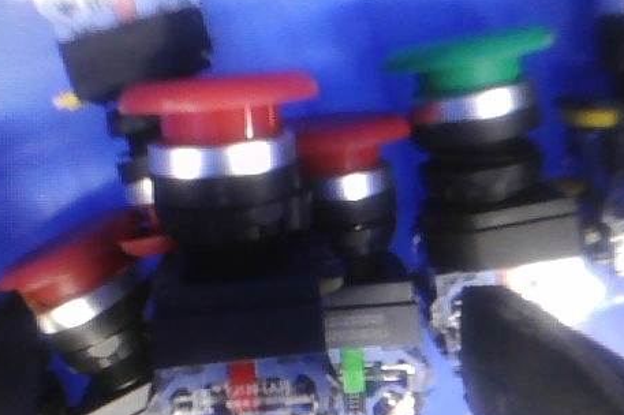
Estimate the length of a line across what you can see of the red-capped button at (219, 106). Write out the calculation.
Real size ≈ 1.2 cm
Edges: (217, 78), (222, 144)
Size in pixels = √((222 − 217)² + (144 − 78)²) = 66 px
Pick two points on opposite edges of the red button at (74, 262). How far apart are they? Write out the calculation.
Real size ≈ 1.5 cm
Edges: (60, 235), (89, 290)
Size in pixels = √((89 − 60)² + (290 − 235)²) = 62 px
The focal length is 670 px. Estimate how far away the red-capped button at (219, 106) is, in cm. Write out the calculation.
Distance from the camera = focal length × real size / size in pixels = 670 × 1.2 / 66 = 12.2 cm
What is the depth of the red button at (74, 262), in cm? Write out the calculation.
Distance from the camera = focal length × real size / size in pixels = 670 × 1.5 / 62 = 16.2 cm
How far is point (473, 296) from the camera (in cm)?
10.5
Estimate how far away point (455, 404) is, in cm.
18.4
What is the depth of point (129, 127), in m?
0.153
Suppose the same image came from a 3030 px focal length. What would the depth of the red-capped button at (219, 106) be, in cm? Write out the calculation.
Distance from the camera = focal length × real size / size in pixels = 3030 × 1.2 / 66 = 55.1 cm
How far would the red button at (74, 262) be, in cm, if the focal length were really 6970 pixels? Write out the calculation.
Distance from the camera = focal length × real size / size in pixels = 6970 × 1.5 / 62 = 168.6 cm
